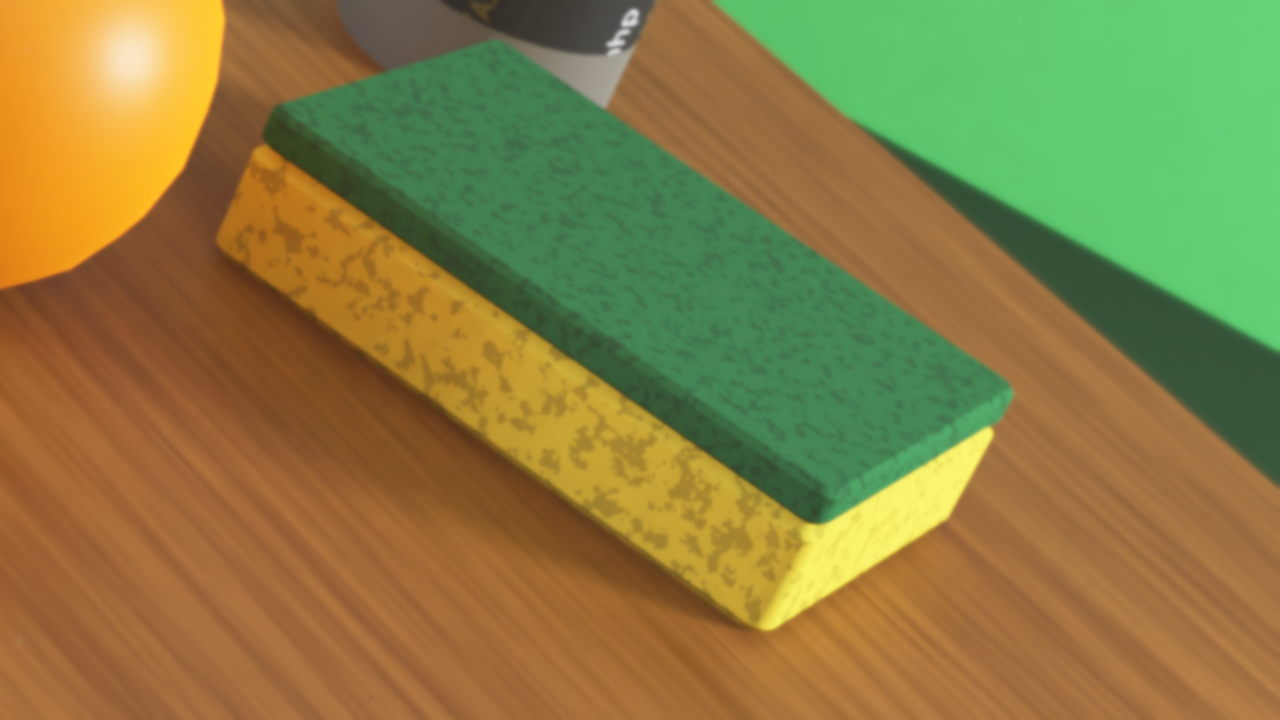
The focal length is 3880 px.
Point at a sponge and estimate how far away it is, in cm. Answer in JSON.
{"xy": [614, 325], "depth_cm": 51.5}
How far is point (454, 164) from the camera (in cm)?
53.6
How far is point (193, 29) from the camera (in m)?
0.478
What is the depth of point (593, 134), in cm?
56.5
